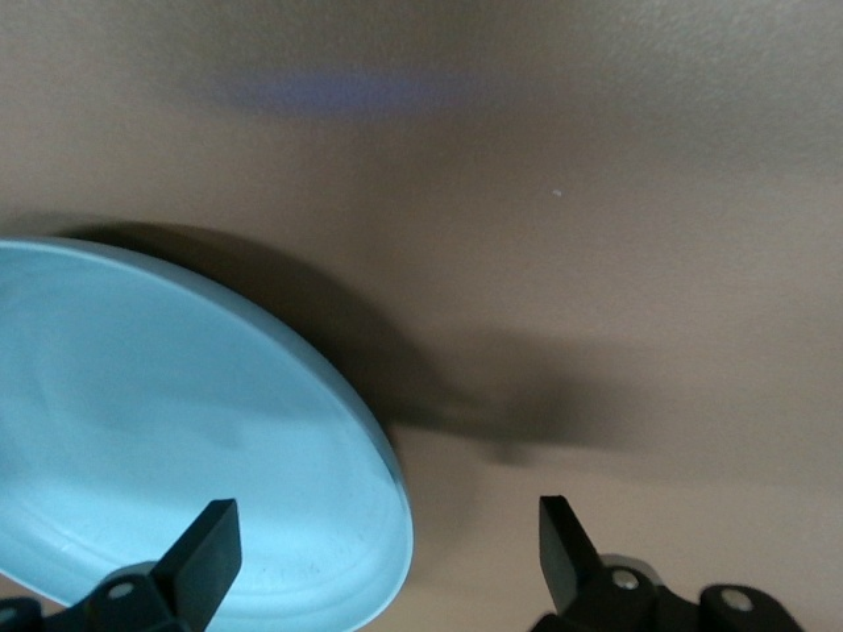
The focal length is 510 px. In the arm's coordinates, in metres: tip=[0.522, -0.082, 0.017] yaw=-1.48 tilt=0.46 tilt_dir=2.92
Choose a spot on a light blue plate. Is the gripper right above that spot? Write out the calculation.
Light blue plate: pixel (160, 398)
Spot straight below the gripper: (405, 441)
Gap right in the image ≈ -0.088 m
Gap up in the image ≈ 0.017 m
Image right, in the arm's axes = (cos(yaw), sin(yaw)) = (cos(-1.48), sin(-1.48)) = (0.091, -0.996)
Image up, in the arm's axes = (-sin(yaw), cos(yaw)) = (0.996, 0.091)
Move = gap right * image right + gap up * image up = -0.088 * (0.091, -0.996) + 0.017 * (0.996, 0.091) = (0.009, 0.089) m
Goal = tip + move = (0.522, -0.082) + (0.009, 0.089) = (0.531, 0.007) m
Length of the move = sqrt(0.009^2 + 0.089^2) = 0.089 m
Lined up (within 0.02 m)? 0.089 >= 0.02, so no
